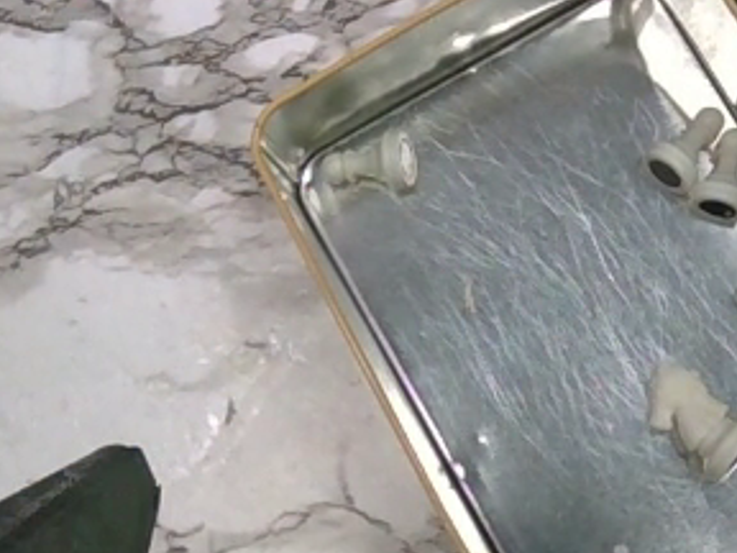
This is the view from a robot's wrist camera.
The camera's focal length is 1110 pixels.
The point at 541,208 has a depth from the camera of 29.6 centimetres.
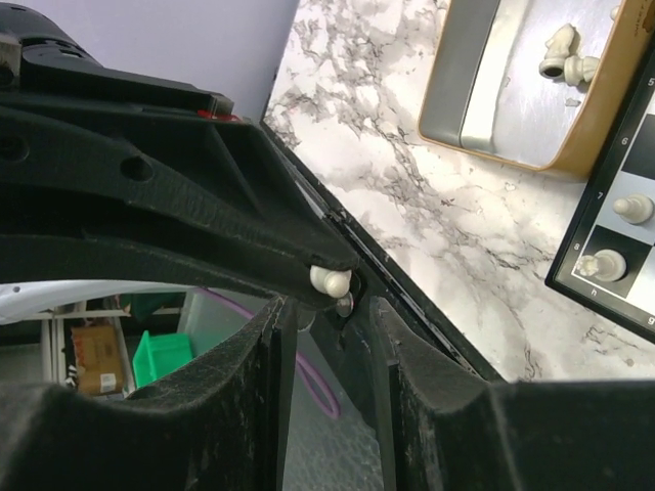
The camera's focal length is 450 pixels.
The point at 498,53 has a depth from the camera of 31.5 centimetres.
